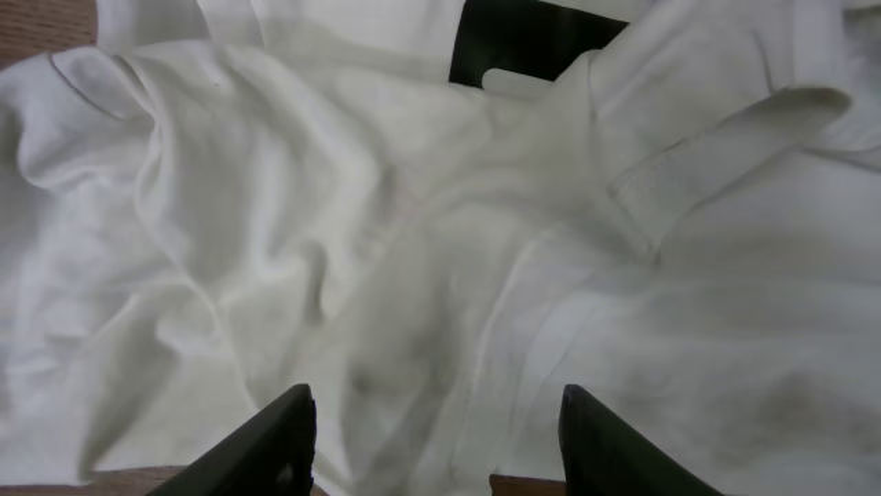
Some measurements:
Input: What distance lies between the cloth at (432, 247) and the tips of the gripper? Use m. Return JSON.
Output: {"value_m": 0.050}
